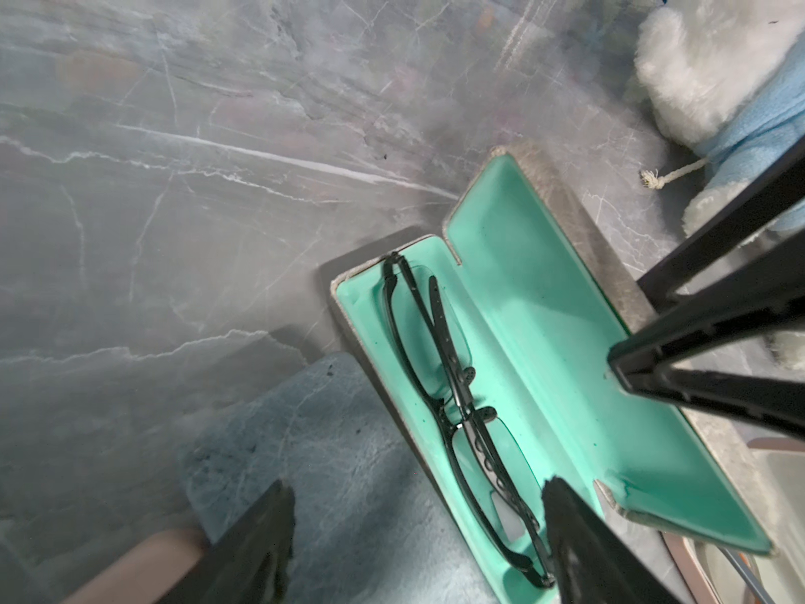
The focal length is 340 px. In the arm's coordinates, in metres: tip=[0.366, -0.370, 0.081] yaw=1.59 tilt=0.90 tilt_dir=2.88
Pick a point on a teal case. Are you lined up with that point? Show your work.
Teal case: at (540, 323)
Where the gripper would land, going straight down: (403, 482)
Offset right in the picture ≈ 0.059 m
Offset up in the picture ≈ 0.059 m
Picture right, in the arm's axes = (cos(yaw), sin(yaw)) = (cos(1.59), sin(1.59)) = (-0.019, 1.000)
Picture up, in the arm's axes = (-sin(yaw), cos(yaw)) = (-1.000, -0.019)
Move = offset right · picture right + offset up · picture up = 0.059 · (-0.019, 1.000) + 0.059 · (-1.000, -0.019) = (-0.060, 0.058) m
Target = tip + move = (0.366, -0.370) + (-0.060, 0.058) = (0.306, -0.312) m
Length of the move = √((-0.060)² + 0.058²) = 0.083 m
Lined up (within 0.02 m)? 0.083 ≥ 0.02, so no
